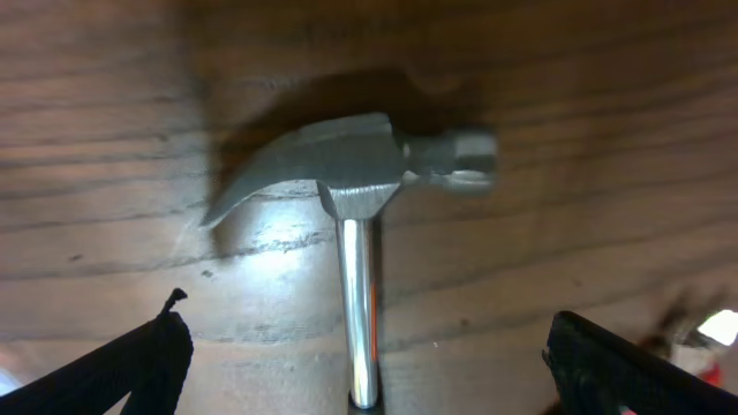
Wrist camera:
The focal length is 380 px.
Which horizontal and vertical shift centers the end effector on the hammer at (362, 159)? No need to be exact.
Left by 0 centimetres / up by 5 centimetres
